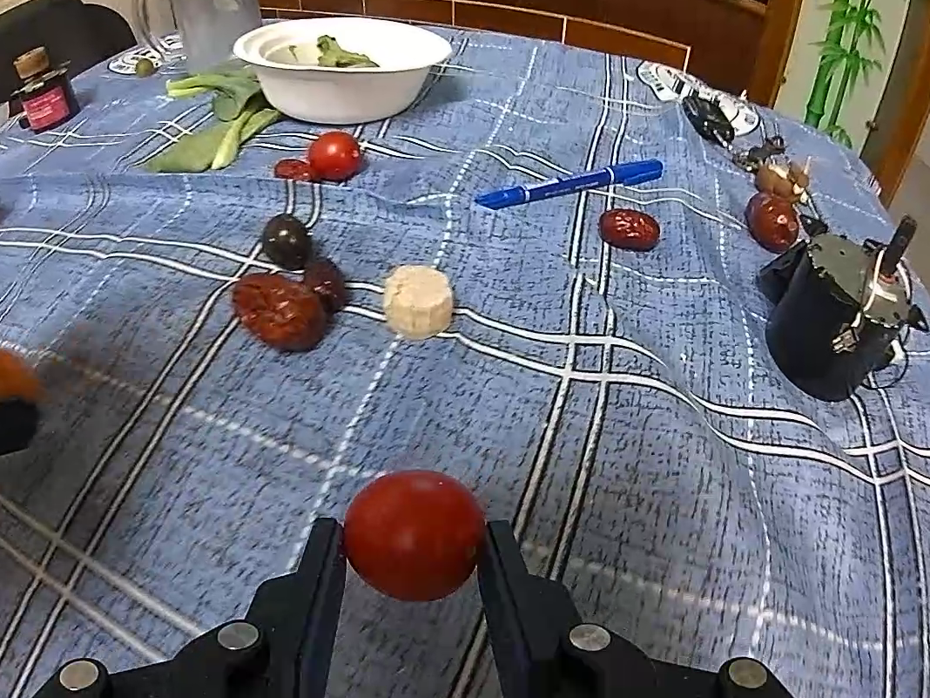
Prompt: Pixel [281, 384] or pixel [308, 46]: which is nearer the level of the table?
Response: pixel [281, 384]

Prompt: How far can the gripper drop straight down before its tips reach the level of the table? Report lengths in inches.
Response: 1.3 in

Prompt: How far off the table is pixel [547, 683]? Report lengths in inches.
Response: 2.9 in

